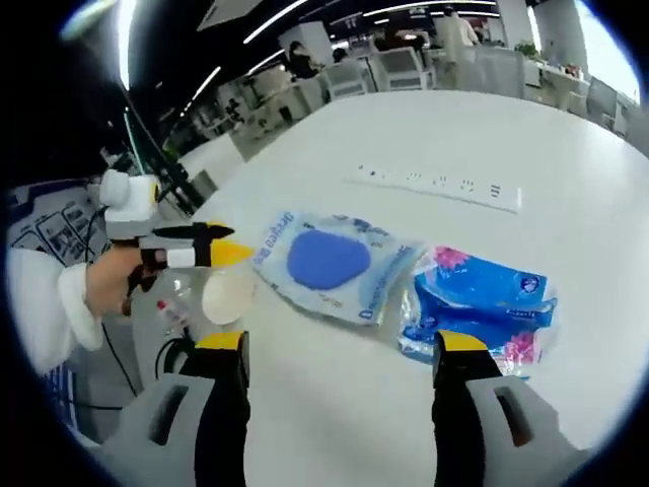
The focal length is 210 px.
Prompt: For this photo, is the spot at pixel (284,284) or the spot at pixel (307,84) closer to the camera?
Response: the spot at pixel (284,284)

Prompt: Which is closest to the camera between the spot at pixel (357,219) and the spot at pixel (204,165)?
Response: the spot at pixel (357,219)

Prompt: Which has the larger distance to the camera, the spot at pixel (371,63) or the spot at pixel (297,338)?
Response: the spot at pixel (371,63)

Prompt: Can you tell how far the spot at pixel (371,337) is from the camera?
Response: 7.1 in

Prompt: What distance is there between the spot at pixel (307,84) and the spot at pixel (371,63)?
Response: 42.5 in

